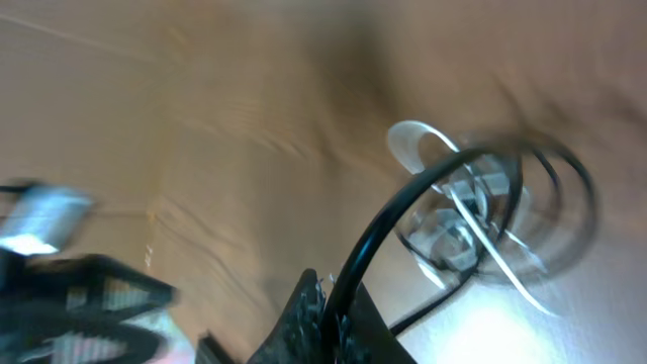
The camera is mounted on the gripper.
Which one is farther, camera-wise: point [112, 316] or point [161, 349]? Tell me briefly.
That would be point [112, 316].
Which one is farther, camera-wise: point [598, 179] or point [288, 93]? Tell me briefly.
That would be point [288, 93].
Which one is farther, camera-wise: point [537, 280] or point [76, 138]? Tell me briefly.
That would be point [76, 138].
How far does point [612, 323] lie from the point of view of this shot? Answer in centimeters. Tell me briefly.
That's 23.8 cm.
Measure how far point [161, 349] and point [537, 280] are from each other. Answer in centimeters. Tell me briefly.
29.3 cm or so.
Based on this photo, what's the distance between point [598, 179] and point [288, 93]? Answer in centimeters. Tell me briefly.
Around 39.2 cm.
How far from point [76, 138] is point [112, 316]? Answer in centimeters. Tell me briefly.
The distance is about 59.6 cm.
